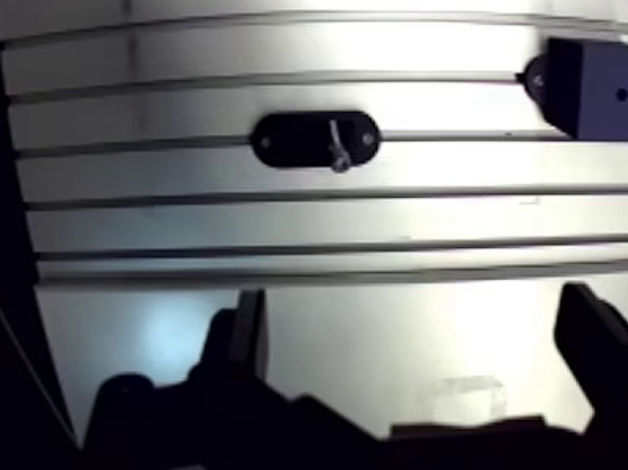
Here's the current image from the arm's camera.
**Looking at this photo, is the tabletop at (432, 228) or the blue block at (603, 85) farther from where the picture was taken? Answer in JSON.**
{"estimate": "tabletop"}

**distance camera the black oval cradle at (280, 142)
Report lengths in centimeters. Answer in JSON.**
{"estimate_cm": 48.0}

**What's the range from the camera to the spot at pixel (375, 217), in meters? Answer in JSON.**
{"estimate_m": 0.522}

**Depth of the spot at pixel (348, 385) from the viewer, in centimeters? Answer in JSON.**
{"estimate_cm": 58.0}

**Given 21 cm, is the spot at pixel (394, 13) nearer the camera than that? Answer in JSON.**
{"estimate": false}

